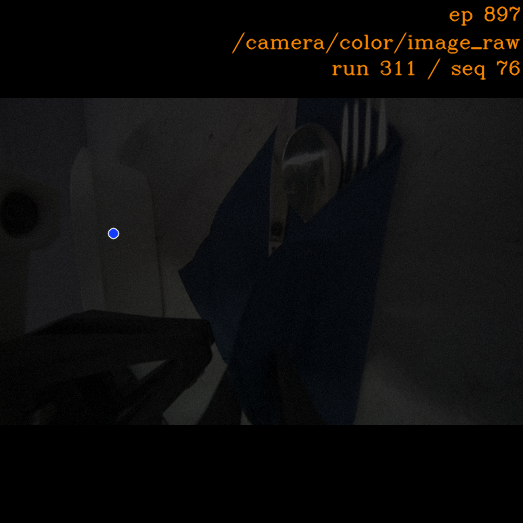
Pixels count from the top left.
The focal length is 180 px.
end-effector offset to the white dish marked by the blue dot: Left 17 centimeters, up 1 centimeter, forward 14 centimeters.
